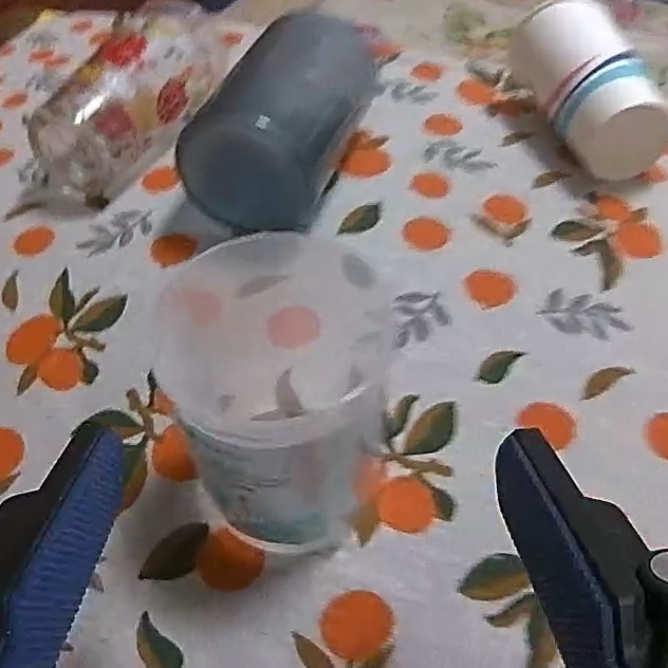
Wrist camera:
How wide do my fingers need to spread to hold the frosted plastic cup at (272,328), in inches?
Roughly 1.9 in.
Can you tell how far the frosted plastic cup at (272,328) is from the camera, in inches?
Roughly 5.9 in.
